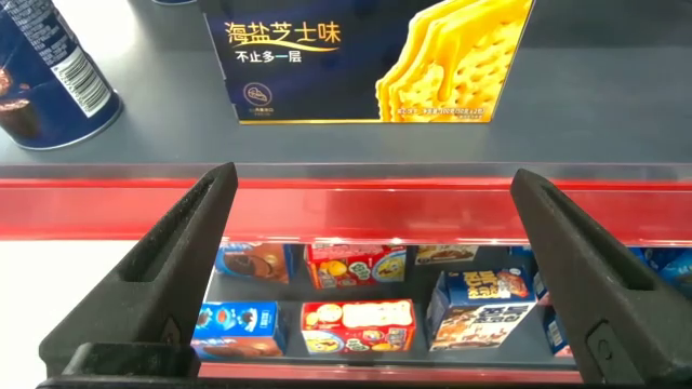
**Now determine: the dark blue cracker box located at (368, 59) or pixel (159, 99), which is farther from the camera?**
Pixel (159, 99).

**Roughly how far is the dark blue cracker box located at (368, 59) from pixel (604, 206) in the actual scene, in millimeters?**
About 160 millimetres.

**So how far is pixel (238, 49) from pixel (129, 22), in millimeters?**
About 199 millimetres.

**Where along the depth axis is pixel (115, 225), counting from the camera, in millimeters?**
About 213 millimetres.

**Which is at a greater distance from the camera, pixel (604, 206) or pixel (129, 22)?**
Pixel (129, 22).

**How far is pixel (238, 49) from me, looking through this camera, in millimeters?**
About 185 millimetres.

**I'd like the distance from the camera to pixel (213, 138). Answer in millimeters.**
About 216 millimetres.

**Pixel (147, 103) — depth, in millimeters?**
About 238 millimetres.

